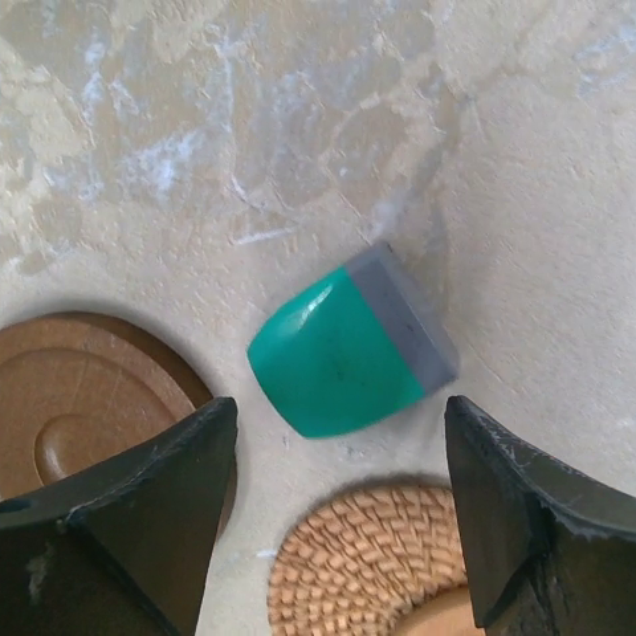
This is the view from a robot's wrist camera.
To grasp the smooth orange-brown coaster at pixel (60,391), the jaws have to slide left.
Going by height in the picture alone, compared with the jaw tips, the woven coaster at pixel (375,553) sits lower.
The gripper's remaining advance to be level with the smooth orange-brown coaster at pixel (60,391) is 0.02 meters.
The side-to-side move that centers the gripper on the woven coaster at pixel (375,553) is 0.01 meters to the right.
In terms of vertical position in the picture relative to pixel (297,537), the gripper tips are further up.
